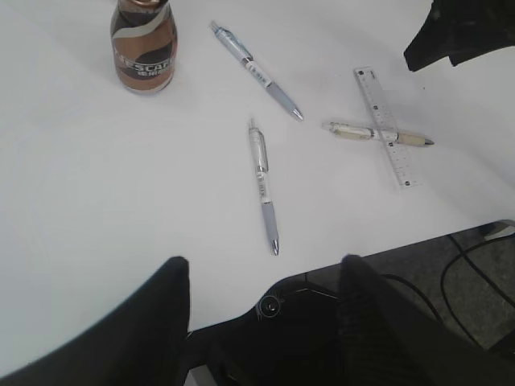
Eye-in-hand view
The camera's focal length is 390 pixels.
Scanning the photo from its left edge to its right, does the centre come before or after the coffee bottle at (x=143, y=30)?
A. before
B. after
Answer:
B
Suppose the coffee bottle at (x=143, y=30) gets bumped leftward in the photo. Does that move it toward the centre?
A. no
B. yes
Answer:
A
